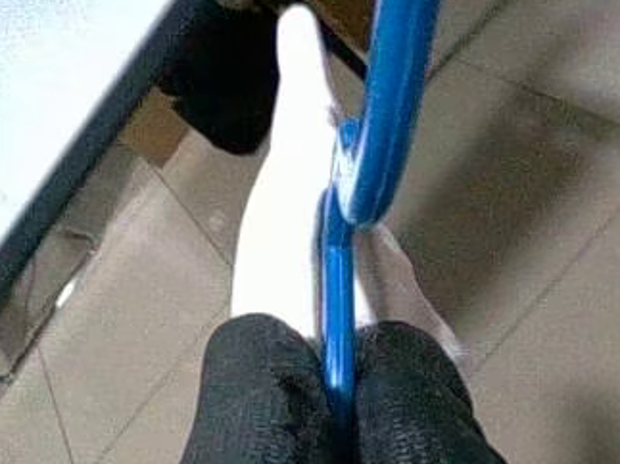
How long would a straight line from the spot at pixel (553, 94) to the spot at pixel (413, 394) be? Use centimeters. 117.7 centimeters
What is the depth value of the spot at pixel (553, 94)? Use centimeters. 117.6 centimeters
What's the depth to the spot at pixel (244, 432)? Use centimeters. 6.5 centimeters
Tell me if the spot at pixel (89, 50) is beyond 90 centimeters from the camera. No
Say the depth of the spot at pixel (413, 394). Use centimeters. 7.3 centimeters
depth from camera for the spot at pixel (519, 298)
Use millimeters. 1043 millimeters
